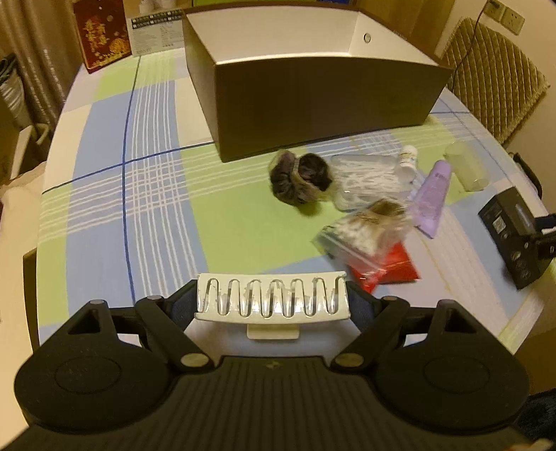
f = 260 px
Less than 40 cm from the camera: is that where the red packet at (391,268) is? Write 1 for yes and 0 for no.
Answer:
1
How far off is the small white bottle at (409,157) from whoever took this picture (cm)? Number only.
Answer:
30
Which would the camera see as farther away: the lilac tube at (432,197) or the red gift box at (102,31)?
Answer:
red gift box
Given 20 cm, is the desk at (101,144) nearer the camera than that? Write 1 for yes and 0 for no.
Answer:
0
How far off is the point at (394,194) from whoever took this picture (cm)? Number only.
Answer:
27
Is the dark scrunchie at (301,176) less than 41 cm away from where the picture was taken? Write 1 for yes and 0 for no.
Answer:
1
